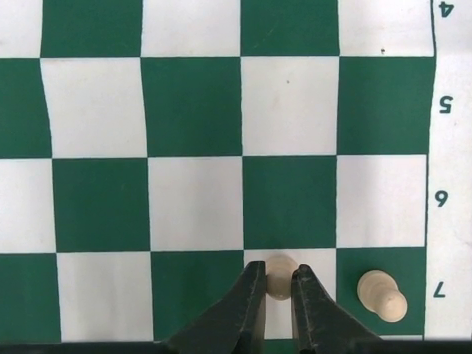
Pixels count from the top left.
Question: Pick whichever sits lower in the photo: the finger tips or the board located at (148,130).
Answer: the finger tips

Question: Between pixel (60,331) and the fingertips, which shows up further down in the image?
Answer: pixel (60,331)

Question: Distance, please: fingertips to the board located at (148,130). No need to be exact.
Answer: 7 centimeters

